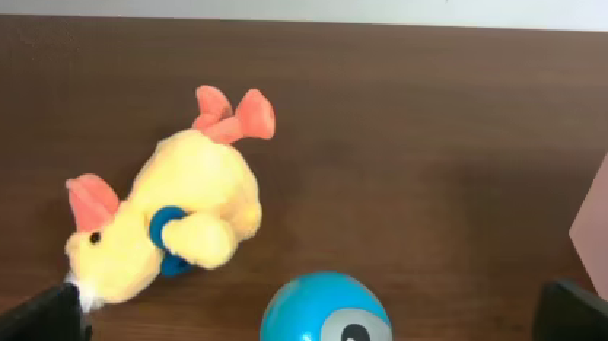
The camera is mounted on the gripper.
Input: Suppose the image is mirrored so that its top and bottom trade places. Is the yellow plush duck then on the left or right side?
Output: left
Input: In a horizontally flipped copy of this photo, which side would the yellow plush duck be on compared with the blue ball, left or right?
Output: right
